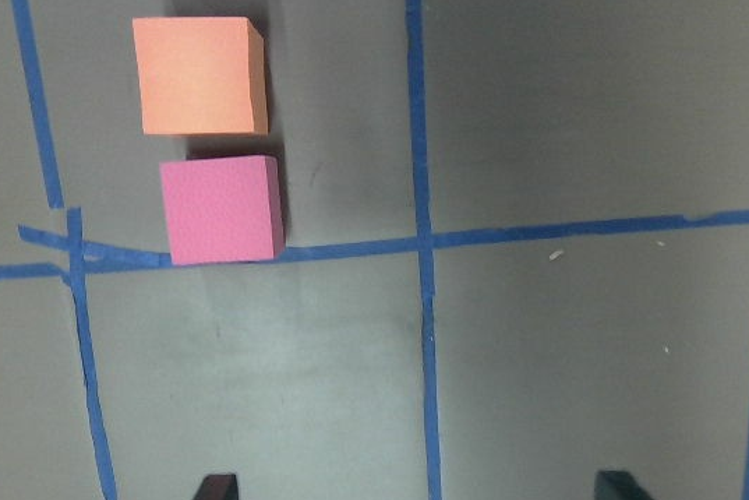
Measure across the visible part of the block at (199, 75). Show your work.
Real size ≈ 7.1 cm
Edge pixels: (138, 75), (264, 75)
Size in pixels = 264 − 138 = 126 px
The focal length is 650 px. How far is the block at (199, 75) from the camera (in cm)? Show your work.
Distance from the camera = focal length × real size / size in pixels = 650 × 7.1 / 126 = 36.6 cm
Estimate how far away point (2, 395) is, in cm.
46.2
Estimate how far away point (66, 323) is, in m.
0.449
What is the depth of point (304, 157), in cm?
42.3
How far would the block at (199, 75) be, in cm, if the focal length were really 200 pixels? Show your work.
Distance from the camera = focal length × real size / size in pixels = 200 × 7.1 / 126 = 11.3 cm
